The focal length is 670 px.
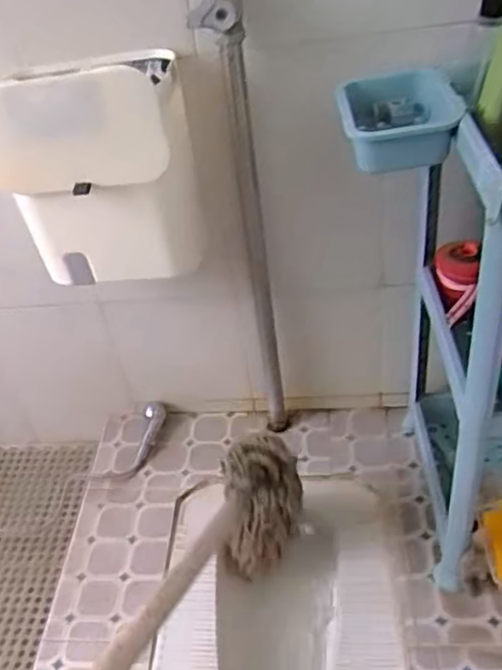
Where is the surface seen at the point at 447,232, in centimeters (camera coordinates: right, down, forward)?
(30.2, -15.6, 106.3)

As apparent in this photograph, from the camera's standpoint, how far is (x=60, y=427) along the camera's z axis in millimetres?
1439

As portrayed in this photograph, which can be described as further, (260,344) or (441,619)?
(260,344)

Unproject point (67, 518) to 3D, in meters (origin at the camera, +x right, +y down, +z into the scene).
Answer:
(-0.365, 0.366, 1.305)

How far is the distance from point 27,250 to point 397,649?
0.888 metres

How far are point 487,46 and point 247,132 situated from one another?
1.102ft

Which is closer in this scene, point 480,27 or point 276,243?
point 480,27

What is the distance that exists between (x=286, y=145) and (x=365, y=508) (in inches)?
25.12

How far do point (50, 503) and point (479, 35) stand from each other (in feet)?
3.621

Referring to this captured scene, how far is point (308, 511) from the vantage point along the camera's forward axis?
4.022 feet

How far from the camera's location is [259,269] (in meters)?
1.184

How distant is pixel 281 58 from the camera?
0.942 m

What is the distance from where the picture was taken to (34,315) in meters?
1.276

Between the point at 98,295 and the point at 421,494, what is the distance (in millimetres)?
683

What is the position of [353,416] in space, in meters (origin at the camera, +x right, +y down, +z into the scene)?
(0.205, 0.163, 1.346)

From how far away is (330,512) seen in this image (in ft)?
3.989

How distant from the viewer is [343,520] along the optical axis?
3.953ft

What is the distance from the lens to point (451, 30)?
2.907ft

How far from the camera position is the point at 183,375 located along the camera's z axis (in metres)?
1.336

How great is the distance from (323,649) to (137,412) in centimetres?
59.2

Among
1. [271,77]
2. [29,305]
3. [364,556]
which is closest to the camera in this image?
[271,77]

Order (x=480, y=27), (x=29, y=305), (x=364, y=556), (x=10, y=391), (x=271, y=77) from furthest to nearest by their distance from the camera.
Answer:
1. (x=10, y=391)
2. (x=29, y=305)
3. (x=364, y=556)
4. (x=271, y=77)
5. (x=480, y=27)

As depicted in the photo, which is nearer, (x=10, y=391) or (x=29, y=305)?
(x=29, y=305)
